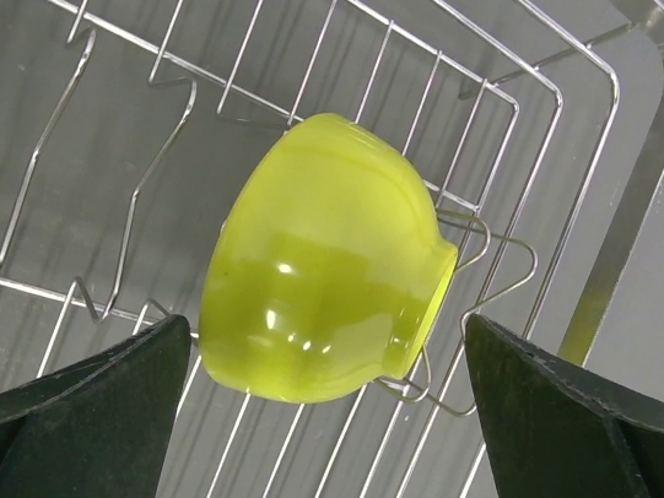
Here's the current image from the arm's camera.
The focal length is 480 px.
Prompt: Along the approach direction, how far is the bent prong at (534,255) past the fingertips? (Unit: cm) Roughly is fine. Digits only.
Response: 13

Prompt: How far is the yellow-green bowl at (320,261) from where the picture was taken? (Unit: cm) Roughly is fine. Digits only.
Response: 15

Prompt: Relative to my fingertips, how far to the side is the bent prong at (534,255)? (Unit: cm) Roughly is fine.
Response: 13 to the right

Prompt: Is the gripper's aim off the yellow-green bowl at (320,261) by no more than 3 centimeters?
Response: Yes

